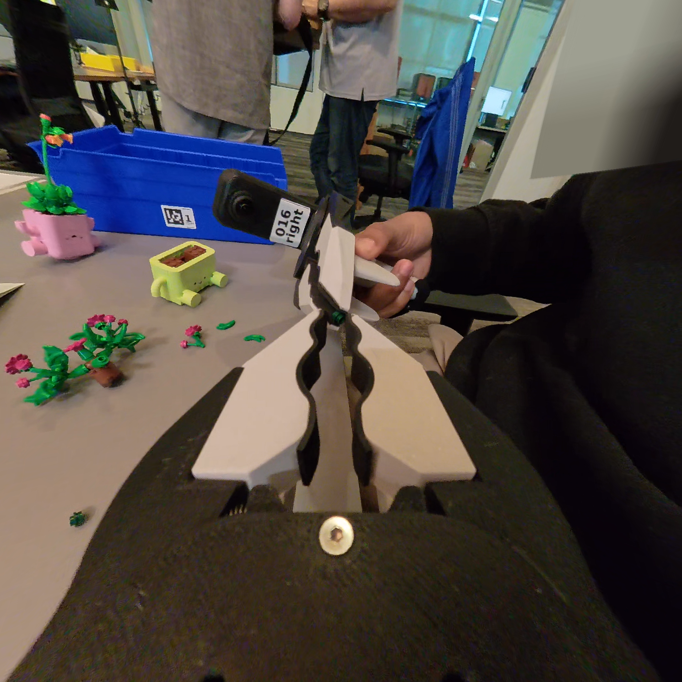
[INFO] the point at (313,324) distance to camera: 12.0 cm
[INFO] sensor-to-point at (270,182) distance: 38.6 cm
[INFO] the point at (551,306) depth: 26.2 cm
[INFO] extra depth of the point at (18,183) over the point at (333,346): 20.3 cm
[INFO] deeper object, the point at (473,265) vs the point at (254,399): the point at (473,265)
